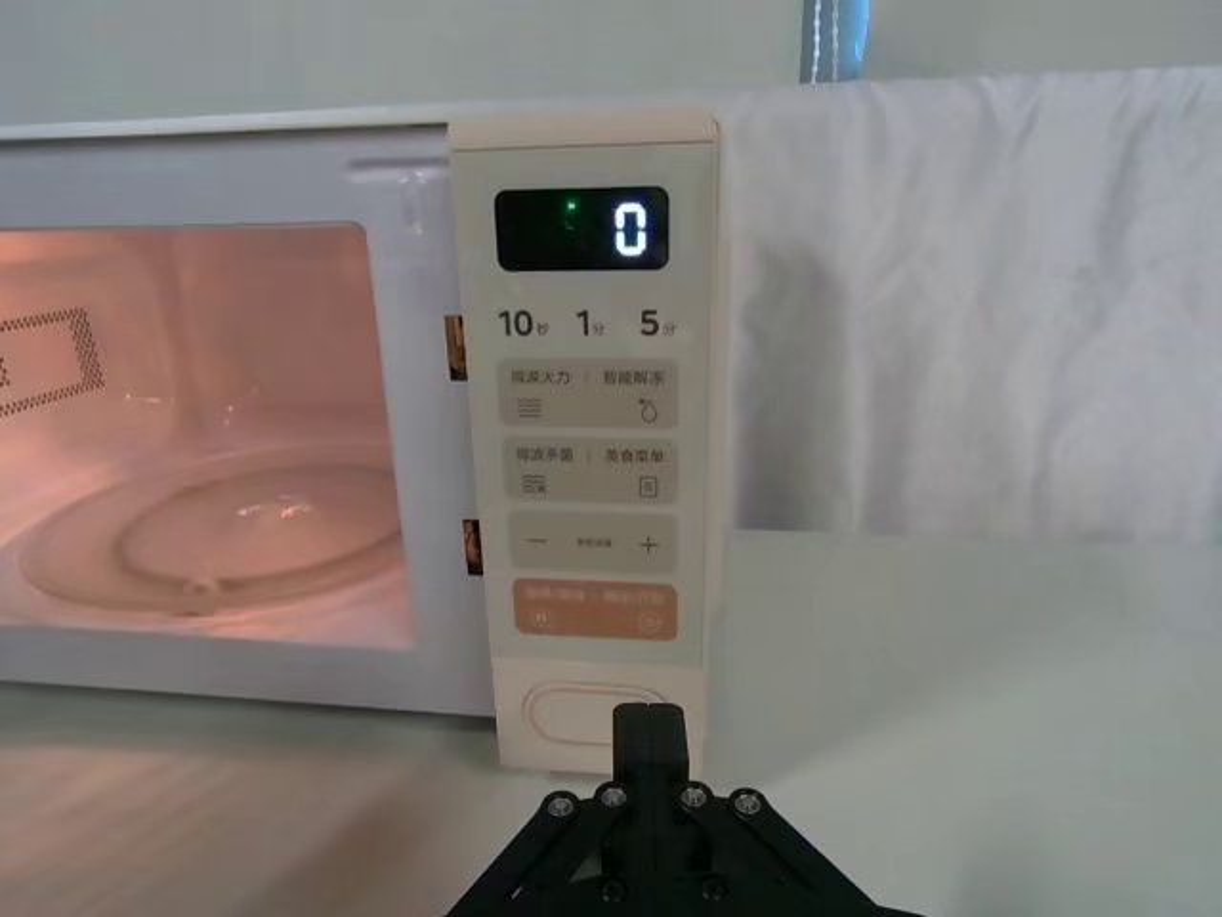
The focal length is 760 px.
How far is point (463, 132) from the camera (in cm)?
22.2
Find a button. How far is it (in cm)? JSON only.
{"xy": [608, 543], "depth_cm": 25.9}
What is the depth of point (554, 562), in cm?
26.4
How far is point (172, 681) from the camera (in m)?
0.340
